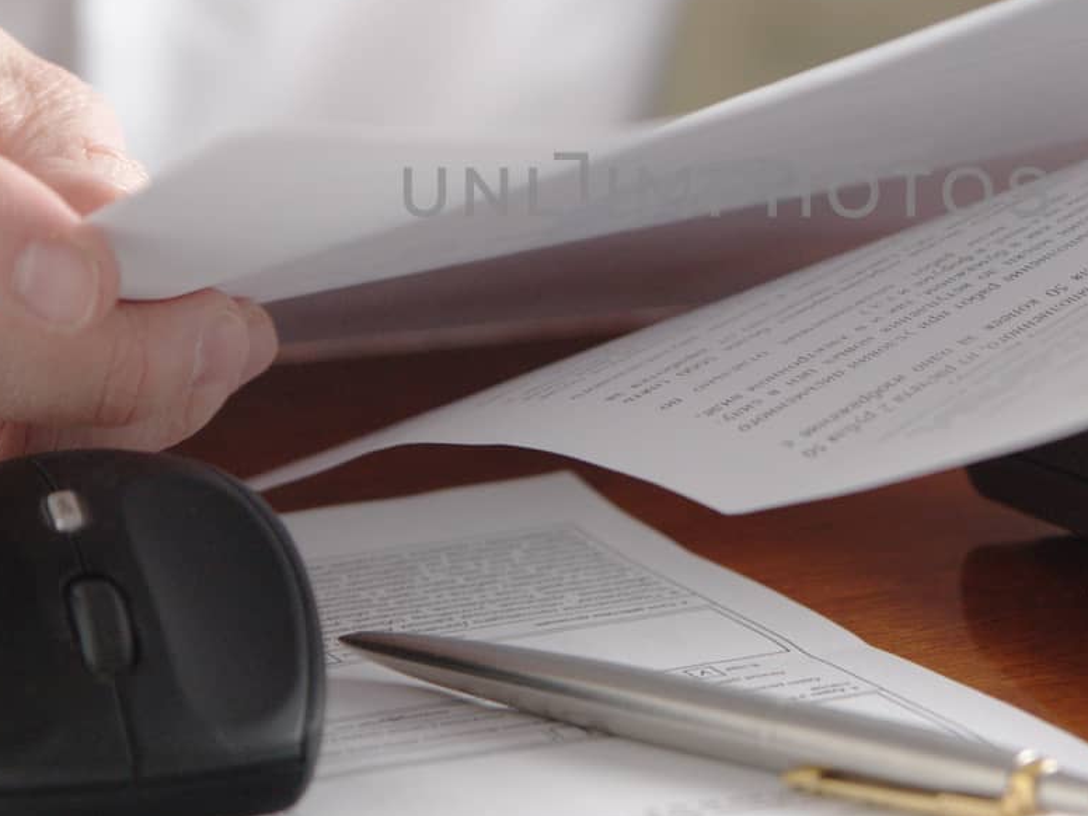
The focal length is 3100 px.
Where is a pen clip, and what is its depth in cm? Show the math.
Position in the image: (937, 798)
Opposite edges: (784, 781), (1038, 798)
Size in pixels = sqrt((1038 - 784)^2 + (798 - 781)^2) = 255 px
Real size: about 3.4 cm
Distance = focal length * real size / size in pixels = 3100 * 3.4 / 255 = 41.3 cm
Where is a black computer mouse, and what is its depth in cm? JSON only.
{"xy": [69, 652], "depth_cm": 43.9}
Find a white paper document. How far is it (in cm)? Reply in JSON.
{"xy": [1045, 251], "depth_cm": 53.2}
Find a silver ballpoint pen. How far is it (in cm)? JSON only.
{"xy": [750, 733], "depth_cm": 43.7}
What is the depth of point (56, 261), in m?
0.47
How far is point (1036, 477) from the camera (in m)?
0.53
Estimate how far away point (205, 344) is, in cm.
50.7
